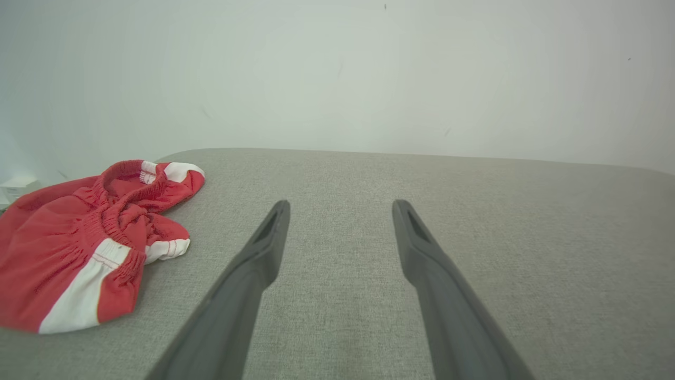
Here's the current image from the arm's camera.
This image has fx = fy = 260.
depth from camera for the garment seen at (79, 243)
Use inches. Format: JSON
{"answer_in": 7.5}

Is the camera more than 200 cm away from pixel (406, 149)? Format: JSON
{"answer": false}

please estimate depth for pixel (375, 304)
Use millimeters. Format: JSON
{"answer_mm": 197}

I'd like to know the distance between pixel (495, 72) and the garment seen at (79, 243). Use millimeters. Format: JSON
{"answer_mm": 728}

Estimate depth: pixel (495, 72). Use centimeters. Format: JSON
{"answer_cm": 54.6}

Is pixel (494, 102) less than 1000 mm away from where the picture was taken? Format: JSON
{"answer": true}

